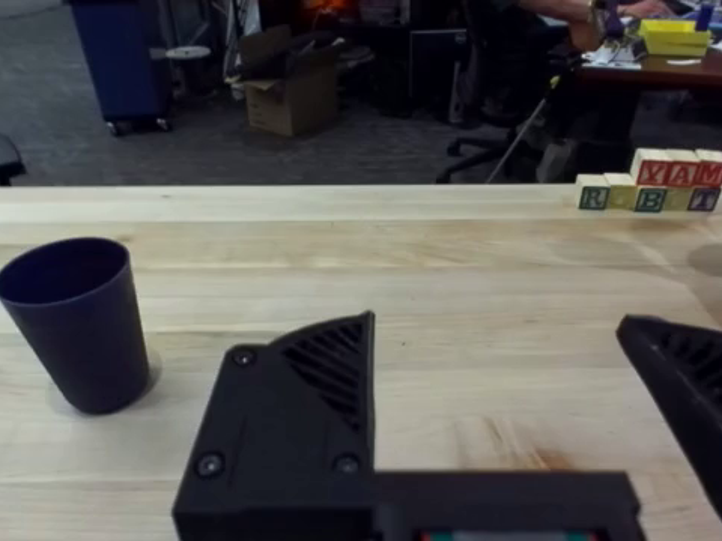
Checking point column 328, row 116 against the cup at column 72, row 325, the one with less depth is the cup at column 72, row 325.
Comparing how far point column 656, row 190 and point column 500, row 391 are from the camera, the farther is point column 656, row 190.
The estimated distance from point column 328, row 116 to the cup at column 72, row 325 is 2.537 m.
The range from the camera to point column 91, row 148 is 2.446 m.
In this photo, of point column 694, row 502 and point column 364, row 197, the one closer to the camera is point column 694, row 502.
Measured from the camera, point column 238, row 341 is 0.407 m away.
